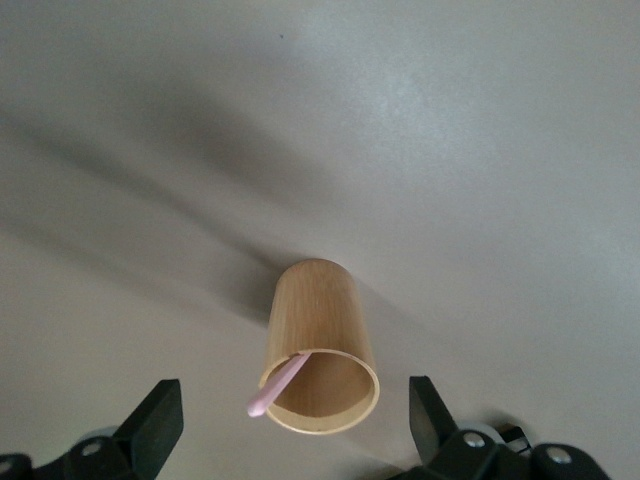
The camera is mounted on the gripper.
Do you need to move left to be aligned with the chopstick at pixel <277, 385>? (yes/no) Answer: Yes.
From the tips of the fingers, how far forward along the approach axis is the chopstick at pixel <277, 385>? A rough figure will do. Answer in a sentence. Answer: The approach depth from the fingertips to the chopstick at pixel <277, 385> is about 3 cm.
